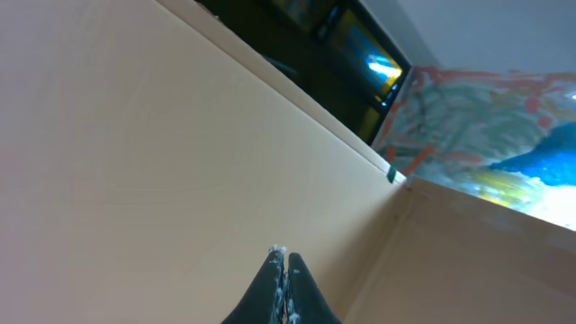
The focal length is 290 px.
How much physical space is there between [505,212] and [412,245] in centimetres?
26.0

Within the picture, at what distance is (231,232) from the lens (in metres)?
0.586

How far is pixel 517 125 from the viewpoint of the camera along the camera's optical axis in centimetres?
216.5

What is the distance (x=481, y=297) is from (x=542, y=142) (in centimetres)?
188.8

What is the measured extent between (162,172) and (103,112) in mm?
122

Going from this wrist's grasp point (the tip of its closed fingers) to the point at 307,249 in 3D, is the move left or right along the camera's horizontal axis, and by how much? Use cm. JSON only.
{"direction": "right", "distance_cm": 4.9}

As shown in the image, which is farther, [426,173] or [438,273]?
[426,173]

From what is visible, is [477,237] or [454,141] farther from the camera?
[454,141]

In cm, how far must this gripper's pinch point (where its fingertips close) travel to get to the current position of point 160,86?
41.5

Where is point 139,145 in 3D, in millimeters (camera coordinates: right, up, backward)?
(-224, 26, -438)

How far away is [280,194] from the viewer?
0.639 metres

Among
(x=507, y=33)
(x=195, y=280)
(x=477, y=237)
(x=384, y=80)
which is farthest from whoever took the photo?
(x=384, y=80)

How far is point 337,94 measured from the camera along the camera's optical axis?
264.3cm

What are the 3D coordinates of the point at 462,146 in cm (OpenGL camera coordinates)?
(143.6, 13.7, -239.6)

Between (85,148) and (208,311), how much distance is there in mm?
408

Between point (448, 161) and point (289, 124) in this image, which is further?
point (448, 161)

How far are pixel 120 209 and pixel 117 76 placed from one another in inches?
7.76

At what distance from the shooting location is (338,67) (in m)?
2.569

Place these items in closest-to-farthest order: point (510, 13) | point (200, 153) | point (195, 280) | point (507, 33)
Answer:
1. point (200, 153)
2. point (195, 280)
3. point (510, 13)
4. point (507, 33)

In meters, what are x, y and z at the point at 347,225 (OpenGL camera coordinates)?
(0.167, -0.176, -0.821)

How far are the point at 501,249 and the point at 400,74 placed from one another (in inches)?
103.49

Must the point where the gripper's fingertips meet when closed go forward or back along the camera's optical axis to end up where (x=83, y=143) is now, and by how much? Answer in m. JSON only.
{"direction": "forward", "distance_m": 0.298}

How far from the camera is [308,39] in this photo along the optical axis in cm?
231.0

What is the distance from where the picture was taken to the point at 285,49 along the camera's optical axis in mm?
2215

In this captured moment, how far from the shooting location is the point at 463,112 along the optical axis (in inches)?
97.93

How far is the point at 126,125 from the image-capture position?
42.0 cm

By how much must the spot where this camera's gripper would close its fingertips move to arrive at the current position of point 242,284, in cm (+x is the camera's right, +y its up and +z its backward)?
(-10.0, -23.5, -54.6)
